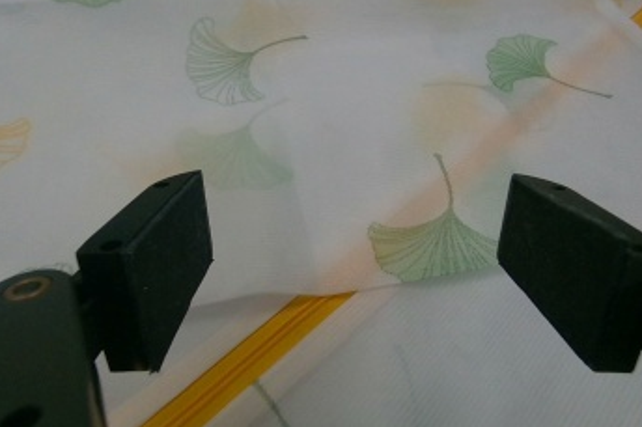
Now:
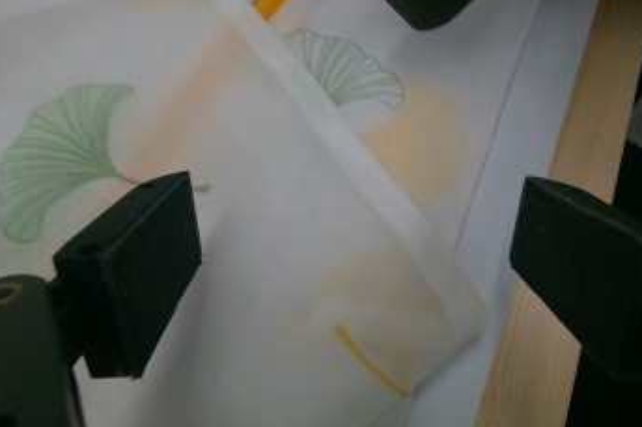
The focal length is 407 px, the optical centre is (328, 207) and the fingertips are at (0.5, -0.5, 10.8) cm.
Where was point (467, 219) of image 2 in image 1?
out of view
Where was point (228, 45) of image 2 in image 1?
[614, 36]
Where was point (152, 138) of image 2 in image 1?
[570, 68]
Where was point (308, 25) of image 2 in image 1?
out of view
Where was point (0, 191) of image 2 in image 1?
[490, 67]
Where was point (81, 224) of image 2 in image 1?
[534, 93]
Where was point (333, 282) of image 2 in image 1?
out of view
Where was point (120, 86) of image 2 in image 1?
[547, 41]
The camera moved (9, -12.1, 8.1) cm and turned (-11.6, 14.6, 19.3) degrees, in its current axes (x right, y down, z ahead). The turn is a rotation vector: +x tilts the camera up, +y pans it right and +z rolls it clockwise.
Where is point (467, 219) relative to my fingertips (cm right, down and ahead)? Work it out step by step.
Match in image 1: out of view, so can't triangulate
Depth by eye ≈ 12.6 cm
Right of the camera = (x - centre x) * depth / focal length = (467 - 328) * 12.6 / 407 = 4.3 cm
Down from the camera = (y - centre y) * depth / focal length = (219 - 207) * 12.6 / 407 = 0.4 cm
From the fingertips = (right, down, depth) - fingertips = (4.3, 0.4, 12.6) - (0.5, -0.5, 10.8) = (3.8, 0.9, 1.8) cm
Is that point where the fingertips would close? maybe
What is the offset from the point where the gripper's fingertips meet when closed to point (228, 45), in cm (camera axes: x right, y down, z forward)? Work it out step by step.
Match in image 1: (614, 36)
Lens distortion: small
Without the rotation = (614, 36) rotated by (11.6, -14.6, -19.3) degrees = (424, -114)
Shift in x = 424 - 228 = 196 px
Pixels from centre = 424 - 328 = 96 px
Depth = (focal length * move right - pixels from centre * move ahead) / shift = (407 * 9 - 96 * 8.1) / 196 = (3663 - 777.6) / 196 = 2885.4 / 196 = 14.7 cm
Right of the camera = (x - centre x) * depth / focal length = (228 - 328) * 14.7 / 407 = -3.6 cm
Down from the camera = (y - centre y) * depth / focal length = (45 - 207) * 14.7 / 407 = -5.9 cm
From the fingertips = (right, down, depth) - fingertips = (-3.6, -5.9, 14.7) - (0.5, -0.5, 10.8) = (-4.1, -5.4, 3.9) cm
Is that point where the fingertips would close? no
